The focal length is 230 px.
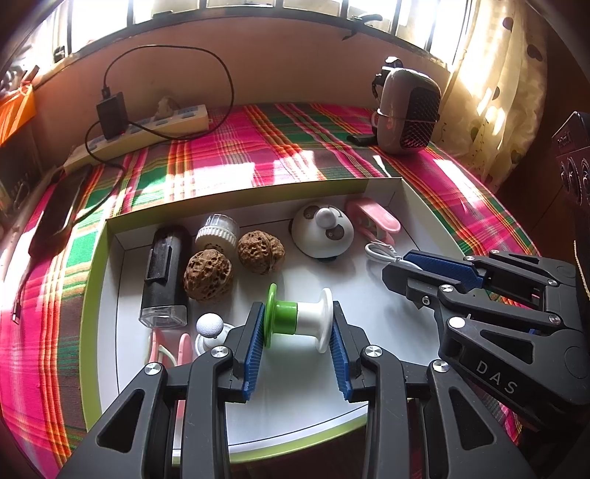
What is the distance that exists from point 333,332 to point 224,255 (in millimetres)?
78

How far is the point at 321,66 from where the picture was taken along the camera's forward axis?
1.173 feet

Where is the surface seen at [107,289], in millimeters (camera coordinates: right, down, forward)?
(-121, 25, 109)

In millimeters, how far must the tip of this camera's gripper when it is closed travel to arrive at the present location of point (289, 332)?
24

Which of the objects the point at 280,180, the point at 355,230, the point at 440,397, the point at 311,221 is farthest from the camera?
the point at 280,180

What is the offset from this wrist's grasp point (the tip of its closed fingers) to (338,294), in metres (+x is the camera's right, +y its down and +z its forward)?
(0.028, -0.006, 0.013)

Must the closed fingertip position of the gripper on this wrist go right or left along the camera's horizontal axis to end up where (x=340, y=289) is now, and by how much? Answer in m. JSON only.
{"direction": "right", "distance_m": 0.030}

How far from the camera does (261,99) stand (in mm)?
386

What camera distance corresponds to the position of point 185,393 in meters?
0.063

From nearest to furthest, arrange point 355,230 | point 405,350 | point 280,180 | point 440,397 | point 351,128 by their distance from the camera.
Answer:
point 440,397
point 405,350
point 355,230
point 280,180
point 351,128

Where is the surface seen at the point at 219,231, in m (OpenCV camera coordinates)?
(-0.045, -0.011, 0.131)

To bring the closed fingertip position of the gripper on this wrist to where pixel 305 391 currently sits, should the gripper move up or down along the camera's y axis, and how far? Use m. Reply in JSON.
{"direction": "down", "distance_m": 0.041}

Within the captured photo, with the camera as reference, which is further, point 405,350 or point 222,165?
point 222,165

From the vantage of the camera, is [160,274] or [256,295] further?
[256,295]

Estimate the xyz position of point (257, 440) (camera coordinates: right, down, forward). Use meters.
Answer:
(-0.019, 0.097, 0.085)

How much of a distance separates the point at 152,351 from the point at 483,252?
30.2cm

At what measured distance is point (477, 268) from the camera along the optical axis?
112 mm

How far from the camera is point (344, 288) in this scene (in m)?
0.147

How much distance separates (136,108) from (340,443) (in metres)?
0.529

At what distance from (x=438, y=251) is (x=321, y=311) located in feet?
0.376

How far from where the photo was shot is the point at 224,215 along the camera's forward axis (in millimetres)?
138

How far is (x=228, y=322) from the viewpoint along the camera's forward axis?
0.124 meters

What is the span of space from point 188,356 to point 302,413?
2.61 inches

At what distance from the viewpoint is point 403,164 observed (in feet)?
0.915

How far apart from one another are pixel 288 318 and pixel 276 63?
0.455m

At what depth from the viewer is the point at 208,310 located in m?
0.127
